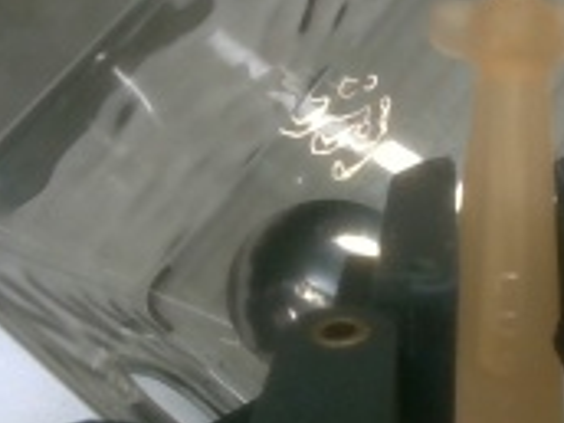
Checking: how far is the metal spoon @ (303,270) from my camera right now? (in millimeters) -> 187 millimeters.
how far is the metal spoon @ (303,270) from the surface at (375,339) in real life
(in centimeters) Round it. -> Looks like 12 centimeters.
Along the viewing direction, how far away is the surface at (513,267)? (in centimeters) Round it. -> It's 8 centimeters away.
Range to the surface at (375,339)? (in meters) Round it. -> Around 0.07 meters.
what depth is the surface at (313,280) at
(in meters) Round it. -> Maybe 0.19 meters.
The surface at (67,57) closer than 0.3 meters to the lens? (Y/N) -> Y.
